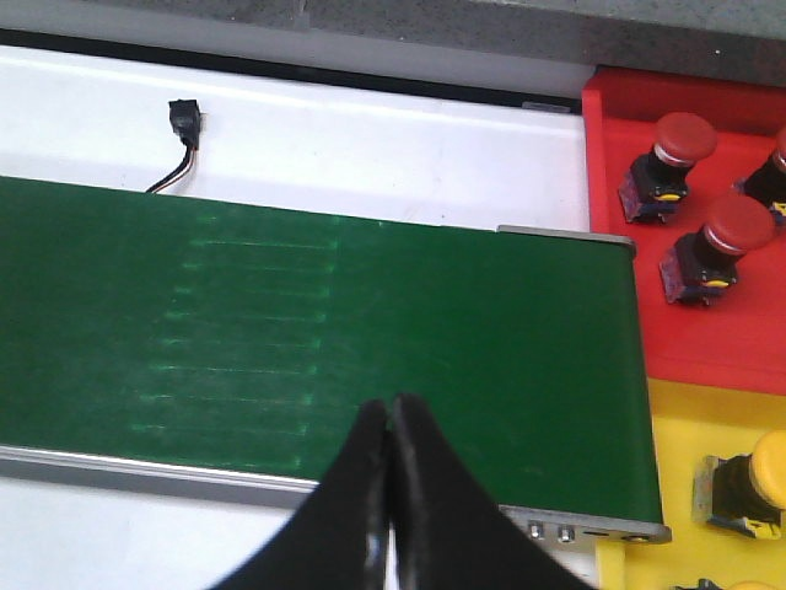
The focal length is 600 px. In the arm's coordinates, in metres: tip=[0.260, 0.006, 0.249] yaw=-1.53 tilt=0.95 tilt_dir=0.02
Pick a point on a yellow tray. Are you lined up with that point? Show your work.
Yellow tray: at (700, 420)
Where the gripper would land if lowered vertically: (396, 577)
Offset right in the image ≈ 0.181 m
Offset up in the image ≈ 0.090 m
Image right, in the arm's axes = (cos(yaw), sin(yaw)) = (cos(-1.53), sin(-1.53)) = (0.041, -0.999)
Image up, in the arm's axes = (-sin(yaw), cos(yaw)) = (0.999, 0.041)
Move = offset right * image right + offset up * image up = 0.181 * (0.041, -0.999) + 0.090 * (0.999, 0.041) = (0.097, -0.177) m
New position = tip + move = (0.260, 0.006) + (0.097, -0.177) = (0.357, -0.171) m
Distance to move = sqrt(0.097^2 + (-0.177)^2) = 0.202 m
Lined up (within 0.02 m)? 0.202 >= 0.02, so no
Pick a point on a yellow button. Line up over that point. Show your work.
Yellow button: at (768, 460)
Where the gripper would land if lowered vertically: (396, 577)
Offset right in the image ≈ 0.170 m
Offset up in the image ≈ 0.046 m
Image right, in the arm's axes = (cos(yaw), sin(yaw)) = (cos(-1.53), sin(-1.53)) = (0.041, -0.999)
Image up, in the arm's axes = (-sin(yaw), cos(yaw)) = (0.999, 0.041)
Move = offset right * image right + offset up * image up = 0.170 * (0.041, -0.999) + 0.046 * (0.999, 0.041) = (0.053, -0.168) m
New position = tip + move = (0.260, 0.006) + (0.053, -0.168) = (0.313, -0.162) m
Distance to move = sqrt(0.053^2 + (-0.168)^2) = 0.176 m
Already lined up (within 0.02 m)? 0.176 >= 0.02, so no
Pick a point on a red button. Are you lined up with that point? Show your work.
Red button: at (685, 135)
Where the gripper would land if lowered vertically: (396, 577)
Offset right in the image ≈ 0.181 m
Offset up in the image ≈ 0.239 m
Image right, in the arm's axes = (cos(yaw), sin(yaw)) = (cos(-1.53), sin(-1.53)) = (0.041, -0.999)
Image up, in the arm's axes = (-sin(yaw), cos(yaw)) = (0.999, 0.041)
Move = offset right * image right + offset up * image up = 0.181 * (0.041, -0.999) + 0.239 * (0.999, 0.041) = (0.246, -0.171) m
New position = tip + move = (0.260, 0.006) + (0.246, -0.171) = (0.506, -0.165) m
Distance to move = sqrt(0.246^2 + (-0.171)^2) = 0.300 m
Lined up (within 0.02 m)? 0.300 >= 0.02, so no
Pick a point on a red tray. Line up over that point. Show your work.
Red tray: at (730, 343)
Where the gripper would land if lowered vertically: (396, 577)
Offset right in the image ≈ 0.214 m
Offset up in the image ≈ 0.140 m
Image right, in the arm's axes = (cos(yaw), sin(yaw)) = (cos(-1.53), sin(-1.53)) = (0.041, -0.999)
Image up, in the arm's axes = (-sin(yaw), cos(yaw)) = (0.999, 0.041)
Move = offset right * image right + offset up * image up = 0.214 * (0.041, -0.999) + 0.140 * (0.999, 0.041) = (0.149, -0.208) m
New position = tip + move = (0.260, 0.006) + (0.149, -0.208) = (0.409, -0.202) m
Distance to move = sqrt(0.149^2 + (-0.208)^2) = 0.256 m
Already lined up (within 0.02 m)? 0.256 >= 0.02, so no
